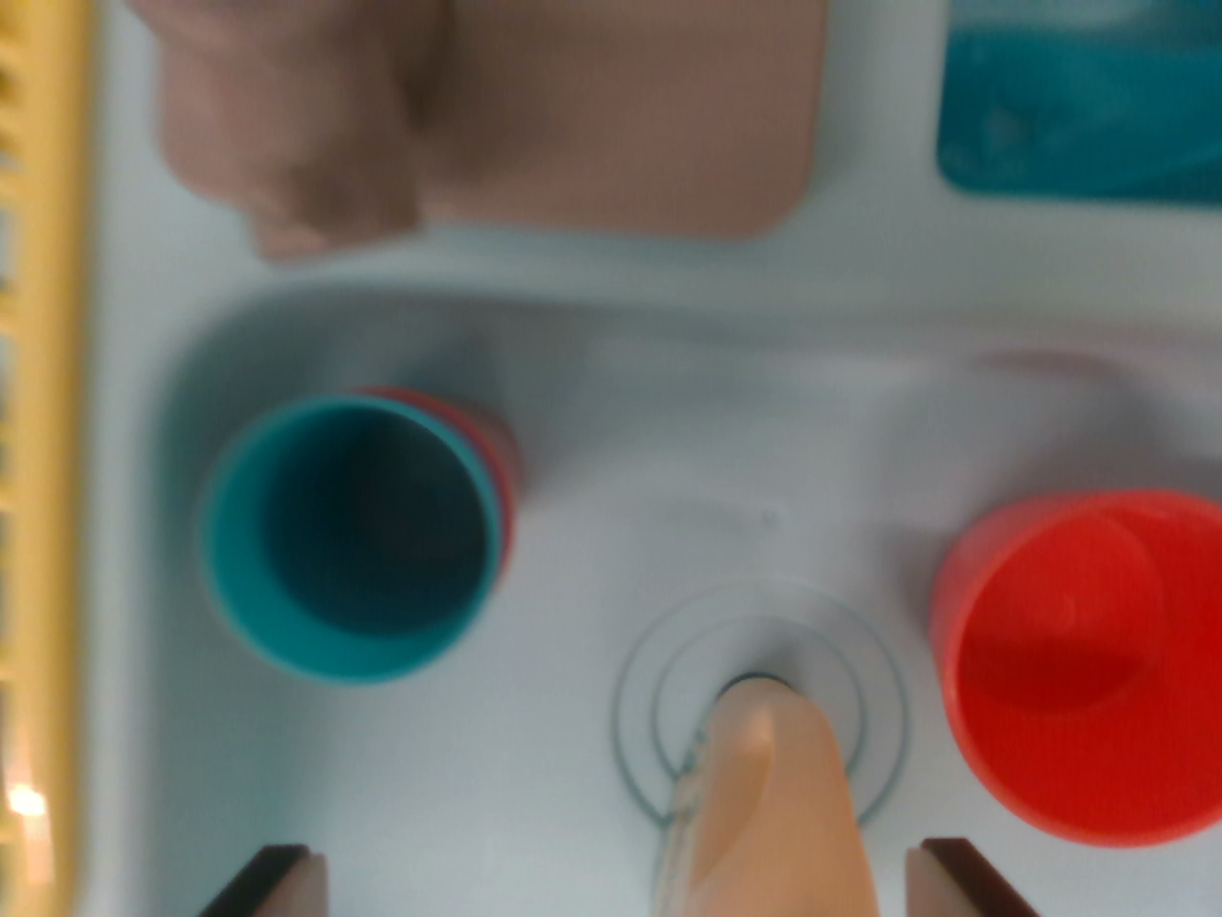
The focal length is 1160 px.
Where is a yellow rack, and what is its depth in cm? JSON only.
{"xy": [44, 33], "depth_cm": 15.2}
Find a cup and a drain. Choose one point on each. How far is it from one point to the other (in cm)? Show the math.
Cup: pixel (358, 516), depth ≈ 21.7 cm
Drain: pixel (778, 629), depth ≈ 23.5 cm
Difference in the image plane ≈ 8.4 cm
Depth difference = 23.5 - 21.7 = 1.8 cm
Straight-line distance = sqrt(difference in the image plane^2 + depth difference^2) = sqrt(8.4^2 + 1.8^2) = 8.6 cm
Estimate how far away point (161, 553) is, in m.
0.17
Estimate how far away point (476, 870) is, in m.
0.24
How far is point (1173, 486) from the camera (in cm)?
22.7
